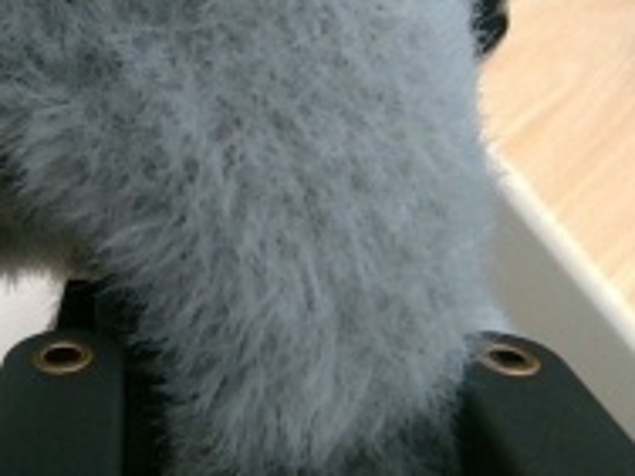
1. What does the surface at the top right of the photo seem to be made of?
It looks like light-coloured wood.
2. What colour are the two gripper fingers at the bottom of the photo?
The gripper fingers are black.
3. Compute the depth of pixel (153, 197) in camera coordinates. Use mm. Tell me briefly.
67 mm from the camera.
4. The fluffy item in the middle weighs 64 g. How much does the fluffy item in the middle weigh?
64 g
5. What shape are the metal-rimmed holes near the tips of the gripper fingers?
Round, like small rings
